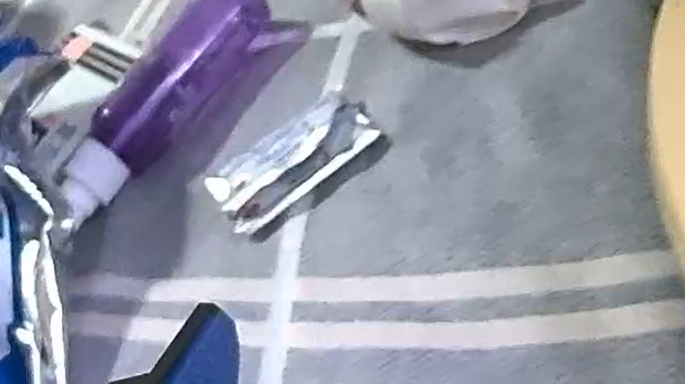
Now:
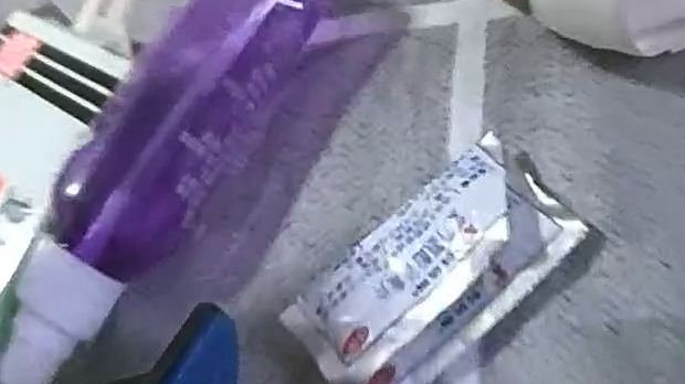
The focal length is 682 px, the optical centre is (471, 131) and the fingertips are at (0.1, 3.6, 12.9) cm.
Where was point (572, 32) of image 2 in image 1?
[390, 28]
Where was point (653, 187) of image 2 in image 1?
[429, 116]
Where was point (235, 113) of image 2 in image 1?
[204, 78]
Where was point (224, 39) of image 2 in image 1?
[200, 37]
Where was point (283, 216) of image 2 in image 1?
[226, 137]
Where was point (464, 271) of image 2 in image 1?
[305, 151]
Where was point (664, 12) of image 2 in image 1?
[446, 16]
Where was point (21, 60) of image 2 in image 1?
[81, 51]
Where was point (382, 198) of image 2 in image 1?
[278, 125]
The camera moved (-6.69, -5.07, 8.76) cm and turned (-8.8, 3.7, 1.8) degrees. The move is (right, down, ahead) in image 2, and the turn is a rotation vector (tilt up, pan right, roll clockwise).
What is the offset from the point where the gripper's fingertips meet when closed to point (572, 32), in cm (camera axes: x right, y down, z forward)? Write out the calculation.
Match in image 1: (390, 28)
Lens distortion: small
With the camera's turn undone = (390, 28) rotated by (8.8, -3.7, -1.8) degrees = (336, -81)
Shift in x = 336 − 572 = -236 px
Pixels from centre = 336 − 471 = -135 px
Depth = (focal length × move right − pixels from centre × move ahead) / shift = (682 × (-6.69) − (-135) × 8.76) / (-236) = (-4562.58 − (-1182.6)) / (-236) = -3379.98 / (-236) = 14.3 cm
Right of the camera = (x − centre x) × depth / focal length = (572 − 471) × 14.3 / 682 = 2.1 cm
Down from the camera = (y − centre y) × depth / focal length = (32 − 131) × 14.3 / 682 = -2.1 cm
Offset = (right, down, depth) − fingertips = (2.1, -2.1, 14.3) − (0.1, 3.6, 12.9) = (2.0, -5.7, 1.4) cm
Is that point where the fingertips would close? no
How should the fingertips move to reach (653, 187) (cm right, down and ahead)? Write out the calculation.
Match in image 1: (429, 116)
Lens distortion: small
With the camera's turn undone = (429, 116) rotated by (8.8, -3.7, -1.8) degrees = (381, 12)
Shift in x = 381 − 653 = -272 px
Pixels from centre = 381 − 471 = -90 px
Depth = (focal length × move right − pixels from centre × move ahead) / shift = (682 × (-6.69) − (-90) × 8.76) / (-272) = (-4562.58 − (-788.4)) / (-272) = -3774.18 / (-272) = 13.9 cm
Right of the camera = (x − centre x) × depth / focal length = (653 − 471) × 13.9 / 682 = 3.7 cm
Down from the camera = (y − centre y) × depth / focal length = (187 − 131) × 13.9 / 682 = 1.1 cm
Offset = (right, down, depth) − fingertips = (3.7, 1.1, 13.9) − (0.1, 3.6, 12.9) = (3.6, -2.5, 1.0) cm
Is that point where the fingertips would close? no
